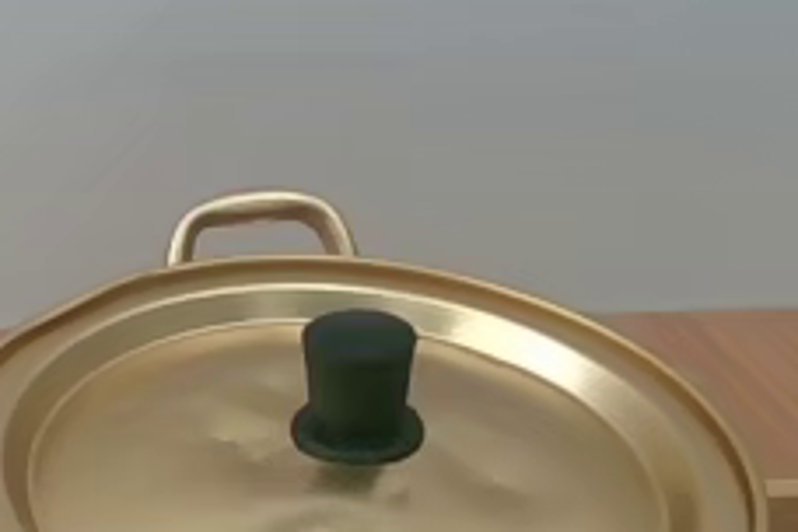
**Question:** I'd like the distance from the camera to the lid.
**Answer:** About 0.275 m.

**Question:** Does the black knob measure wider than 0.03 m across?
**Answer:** No.

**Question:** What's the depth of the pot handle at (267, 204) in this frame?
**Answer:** About 0.372 m.

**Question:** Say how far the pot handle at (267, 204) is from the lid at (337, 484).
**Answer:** About 0.119 m.

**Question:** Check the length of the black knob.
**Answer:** About 0.032 m.

